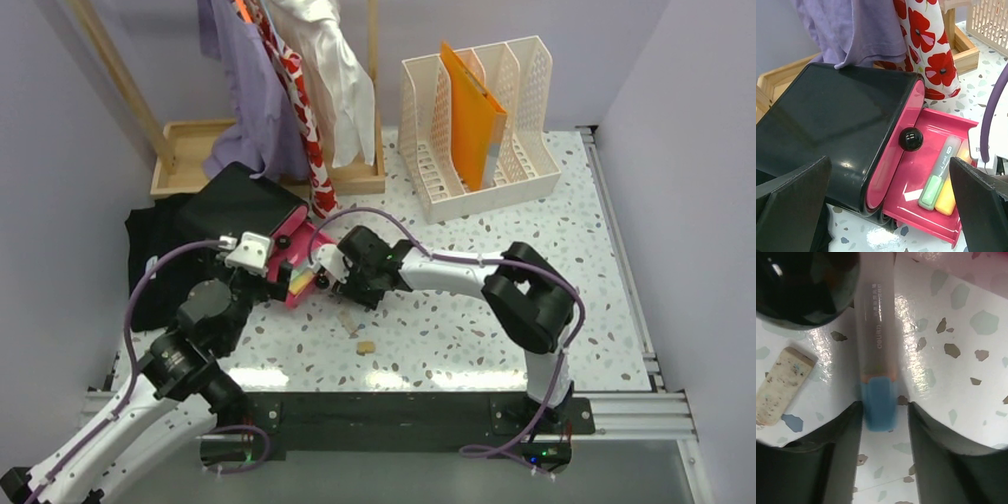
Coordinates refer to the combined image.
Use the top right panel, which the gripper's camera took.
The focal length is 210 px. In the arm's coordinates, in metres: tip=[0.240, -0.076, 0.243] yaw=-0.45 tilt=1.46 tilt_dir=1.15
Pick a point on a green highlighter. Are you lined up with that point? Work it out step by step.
Green highlighter: pixel (937, 178)
Spot straight below the gripper: (920, 211)
Offset right in the picture ≈ 0.027 m
Offset up in the picture ≈ 0.040 m
Picture right, in the arm's axes = (cos(yaw), sin(yaw)) = (cos(-0.45), sin(-0.45)) = (0.900, -0.435)
Picture up, in the arm's axes = (-sin(yaw), cos(yaw)) = (0.435, 0.900)
Move = offset right · picture right + offset up · picture up = 0.027 · (0.900, -0.435) + 0.040 · (0.435, 0.900) = (0.042, 0.024) m
New position = tip + move = (0.240, -0.076) + (0.042, 0.024) = (0.282, -0.052) m
Length of the move = √(0.042² + 0.024²) = 0.048 m
Lined up (within 0.02 m)? 0.048 ≥ 0.02, so no
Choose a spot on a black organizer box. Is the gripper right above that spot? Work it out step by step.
Black organizer box: pixel (834, 131)
Spot straight below the gripper: (920, 211)
Offset right in the picture ≈ -0.082 m
Offset up in the picture ≈ 0.070 m
Picture right, in the arm's axes = (cos(yaw), sin(yaw)) = (cos(-0.45), sin(-0.45)) = (0.900, -0.435)
Picture up, in the arm's axes = (-sin(yaw), cos(yaw)) = (0.435, 0.900)
Move = offset right · picture right + offset up · picture up = -0.082 · (0.900, -0.435) + 0.070 · (0.435, 0.900) = (-0.043, 0.099) m
New position = tip + move = (0.240, -0.076) + (-0.043, 0.099) = (0.197, 0.023) m
Length of the move = √((-0.043)² + 0.099²) = 0.108 m
Lined up (within 0.02 m)? 0.108 ≥ 0.02, so no
